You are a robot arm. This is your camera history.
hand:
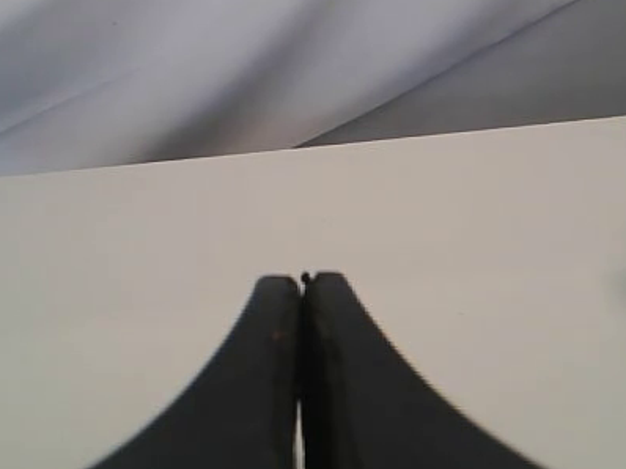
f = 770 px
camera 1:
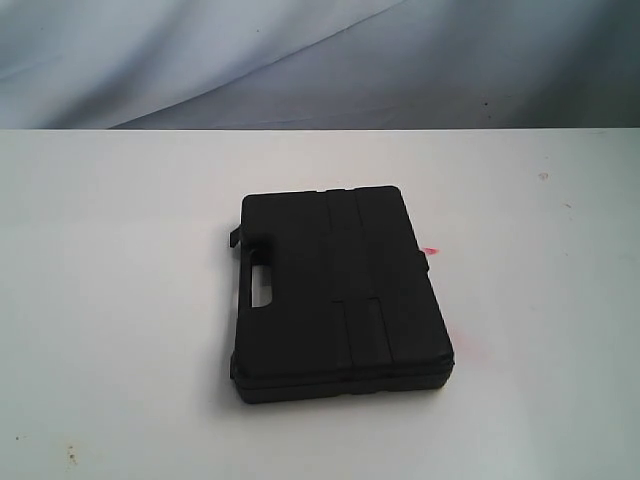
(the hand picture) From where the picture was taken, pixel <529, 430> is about 15.6 inches away.
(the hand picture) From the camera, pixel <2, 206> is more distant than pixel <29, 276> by 4.4 inches.
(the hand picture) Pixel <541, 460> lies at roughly 14.9 inches from the camera.
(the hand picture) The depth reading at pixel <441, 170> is 26.0 inches.
